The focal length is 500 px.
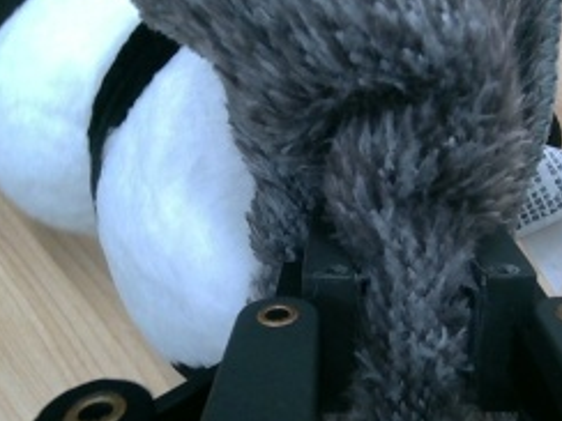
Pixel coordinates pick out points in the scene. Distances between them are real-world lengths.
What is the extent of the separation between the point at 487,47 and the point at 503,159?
0.061 ft

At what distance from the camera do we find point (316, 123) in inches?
3.14

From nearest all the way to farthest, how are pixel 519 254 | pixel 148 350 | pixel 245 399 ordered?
pixel 245 399 → pixel 519 254 → pixel 148 350

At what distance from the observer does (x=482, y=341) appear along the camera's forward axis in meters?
0.073

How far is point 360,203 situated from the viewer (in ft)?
0.259

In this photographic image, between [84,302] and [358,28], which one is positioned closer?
[358,28]

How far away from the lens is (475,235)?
0.264 ft

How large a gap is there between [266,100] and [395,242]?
3.0 centimetres

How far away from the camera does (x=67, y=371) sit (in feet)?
0.751

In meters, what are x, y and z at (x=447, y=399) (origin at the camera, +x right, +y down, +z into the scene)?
(0.026, 0.029, 0.075)

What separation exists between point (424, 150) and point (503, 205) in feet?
0.069

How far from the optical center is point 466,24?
66 millimetres

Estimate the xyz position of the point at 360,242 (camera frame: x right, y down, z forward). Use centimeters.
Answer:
(1.3, 0.5, 8.0)

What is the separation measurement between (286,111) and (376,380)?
4.4 cm

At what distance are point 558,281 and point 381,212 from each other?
151 millimetres

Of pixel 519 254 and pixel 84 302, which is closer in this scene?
pixel 519 254

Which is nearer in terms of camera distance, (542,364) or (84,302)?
(542,364)

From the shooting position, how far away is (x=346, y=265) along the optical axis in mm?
79

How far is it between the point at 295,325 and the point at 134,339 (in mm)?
175

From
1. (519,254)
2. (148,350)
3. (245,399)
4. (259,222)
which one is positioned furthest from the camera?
(148,350)

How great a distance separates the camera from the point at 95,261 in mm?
251

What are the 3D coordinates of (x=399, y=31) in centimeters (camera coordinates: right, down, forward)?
(1.6, -2.4, 6.6)

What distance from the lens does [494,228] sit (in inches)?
3.29
